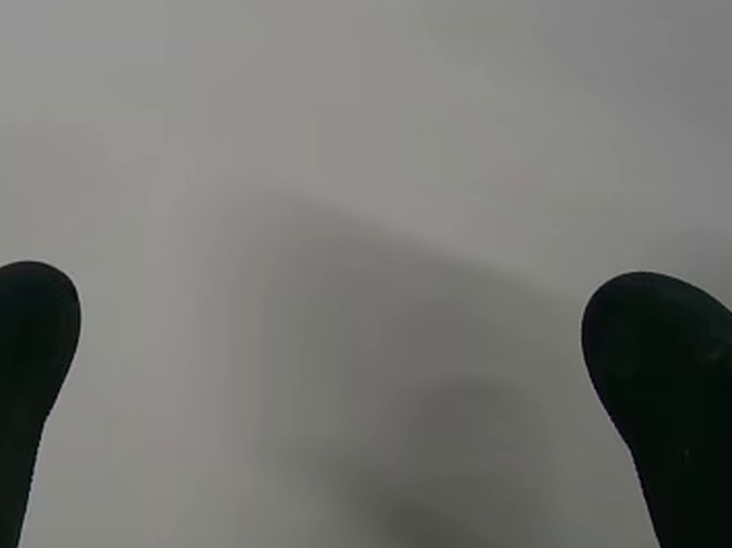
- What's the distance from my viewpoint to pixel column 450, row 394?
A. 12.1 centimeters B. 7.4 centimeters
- A.
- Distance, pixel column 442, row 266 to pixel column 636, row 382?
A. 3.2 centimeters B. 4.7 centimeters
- B.
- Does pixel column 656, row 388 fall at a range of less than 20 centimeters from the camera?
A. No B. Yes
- B.
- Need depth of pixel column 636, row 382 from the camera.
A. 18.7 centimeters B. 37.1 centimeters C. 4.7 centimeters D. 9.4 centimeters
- D.
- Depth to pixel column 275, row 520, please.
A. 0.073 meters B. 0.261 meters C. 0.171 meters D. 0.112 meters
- D.
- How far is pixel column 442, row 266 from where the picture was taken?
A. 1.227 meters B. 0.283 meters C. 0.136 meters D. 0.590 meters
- C.
